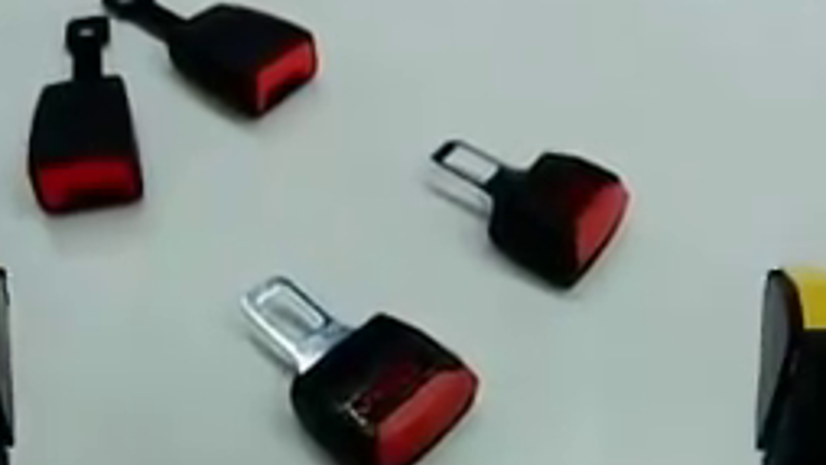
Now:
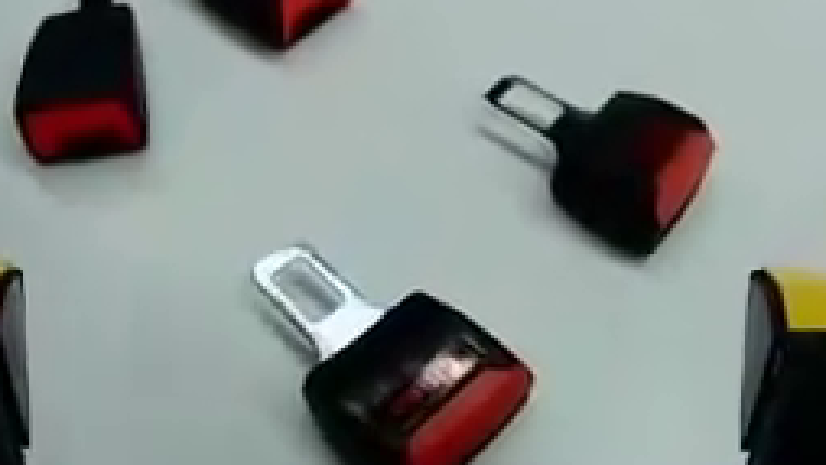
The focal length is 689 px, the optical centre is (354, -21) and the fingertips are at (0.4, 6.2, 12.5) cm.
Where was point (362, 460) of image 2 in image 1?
[340, 449]
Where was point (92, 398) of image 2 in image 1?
[104, 410]
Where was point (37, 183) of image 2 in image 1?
[47, 231]
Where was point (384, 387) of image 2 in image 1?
[358, 387]
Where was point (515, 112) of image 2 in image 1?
[457, 170]
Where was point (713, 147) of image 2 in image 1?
[627, 198]
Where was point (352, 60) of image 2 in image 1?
[318, 127]
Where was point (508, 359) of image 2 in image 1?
[459, 365]
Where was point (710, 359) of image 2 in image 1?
[628, 371]
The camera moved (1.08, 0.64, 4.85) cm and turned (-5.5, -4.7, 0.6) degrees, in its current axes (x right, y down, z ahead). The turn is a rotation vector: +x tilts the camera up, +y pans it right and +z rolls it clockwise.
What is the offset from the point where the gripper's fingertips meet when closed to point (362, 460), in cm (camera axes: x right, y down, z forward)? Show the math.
In image 1: (340, 449)
Lens distortion: too large to triangulate
Depth by eye ≈ 15.3 cm
Right of the camera ≈ 0.2 cm
Down from the camera ≈ 13.0 cm
From the fingertips = (right, down, depth) - fingertips = (0.2, 13.0, 15.3) - (0.4, 6.2, 12.5) = (-0.2, 6.8, 2.8) cm
Between the fingers? no
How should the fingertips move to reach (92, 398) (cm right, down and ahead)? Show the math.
In image 1: (104, 410)
Lens distortion: significant, but it mostly cancels in the depth
With the camera's turn undone = (104, 410) rotated by (5.5, 4.7, -0.6) degrees = (181, 316)
Shift in x = 181 - 92 = 89 px
Pixels from centre = 181 - 354 = -173 px
Depth = (focal length × move right - pixels from centre × move ahead) / shift = (689 × 1.08 - (-173) × 4.85) / 89 = (744.12 - (-839.05)) / 89 = 1583.17 / 89 = 17.8 cm
Right of the camera ≈ -8.3 cm
Down from the camera ≈ 13.4 cm
From the fingertips = (right, down, depth) - fingertips = (-8.3, 13.4, 17.8) - (0.4, 6.2, 12.5) = (-8.7, 7.2, 5.3) cm
Between the fingers? no
